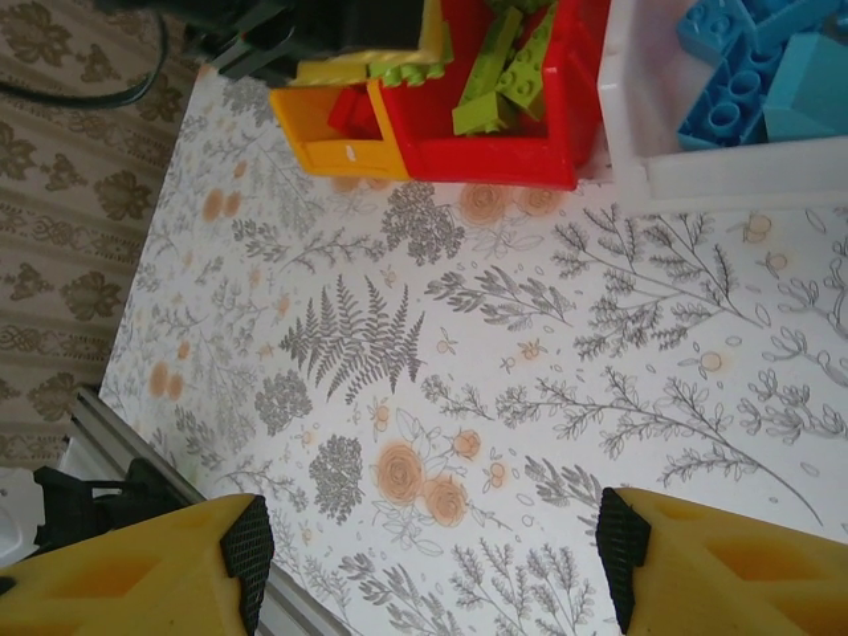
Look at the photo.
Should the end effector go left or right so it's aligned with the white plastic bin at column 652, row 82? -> right
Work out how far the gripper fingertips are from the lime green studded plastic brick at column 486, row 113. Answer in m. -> 0.278
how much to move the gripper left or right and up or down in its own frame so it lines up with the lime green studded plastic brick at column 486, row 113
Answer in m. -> 0.037 right, 0.051 up
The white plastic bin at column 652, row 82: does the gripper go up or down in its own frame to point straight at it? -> up
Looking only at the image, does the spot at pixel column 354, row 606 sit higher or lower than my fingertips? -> lower
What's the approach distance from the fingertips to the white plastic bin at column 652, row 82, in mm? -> 200
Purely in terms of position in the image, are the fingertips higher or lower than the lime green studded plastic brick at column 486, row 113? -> lower
